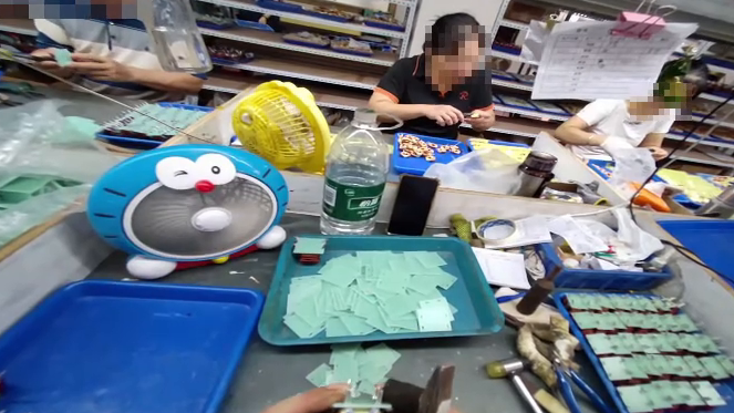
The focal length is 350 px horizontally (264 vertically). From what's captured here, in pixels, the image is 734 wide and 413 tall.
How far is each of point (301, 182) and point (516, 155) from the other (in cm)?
81.7

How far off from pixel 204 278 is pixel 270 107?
1.477 feet

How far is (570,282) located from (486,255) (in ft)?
0.558

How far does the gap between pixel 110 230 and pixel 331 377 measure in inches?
14.44

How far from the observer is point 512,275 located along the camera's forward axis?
0.630 m

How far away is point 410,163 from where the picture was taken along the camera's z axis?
3.335ft

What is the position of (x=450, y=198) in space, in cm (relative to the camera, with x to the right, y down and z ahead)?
(17.2, -2.1, 69.5)

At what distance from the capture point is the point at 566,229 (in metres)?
0.679

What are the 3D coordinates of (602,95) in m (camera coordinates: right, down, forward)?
(0.261, -0.164, 0.354)

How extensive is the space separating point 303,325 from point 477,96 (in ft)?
4.103

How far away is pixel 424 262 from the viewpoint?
626 millimetres

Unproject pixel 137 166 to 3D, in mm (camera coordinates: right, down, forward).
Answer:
(-264, -63, 456)

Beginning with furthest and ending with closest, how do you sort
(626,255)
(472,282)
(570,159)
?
(570,159) > (626,255) > (472,282)

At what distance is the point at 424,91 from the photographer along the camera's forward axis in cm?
125.8

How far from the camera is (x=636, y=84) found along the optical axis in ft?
1.122

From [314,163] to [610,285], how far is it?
27.60 inches

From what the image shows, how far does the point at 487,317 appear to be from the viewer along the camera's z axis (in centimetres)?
50.4

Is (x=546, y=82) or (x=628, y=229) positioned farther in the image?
(x=628, y=229)

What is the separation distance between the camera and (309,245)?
0.605 m

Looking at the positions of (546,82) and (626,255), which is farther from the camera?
(626,255)

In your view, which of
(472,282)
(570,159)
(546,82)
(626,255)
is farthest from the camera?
(570,159)

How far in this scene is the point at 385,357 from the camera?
1.566 feet

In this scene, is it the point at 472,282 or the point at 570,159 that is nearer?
the point at 472,282
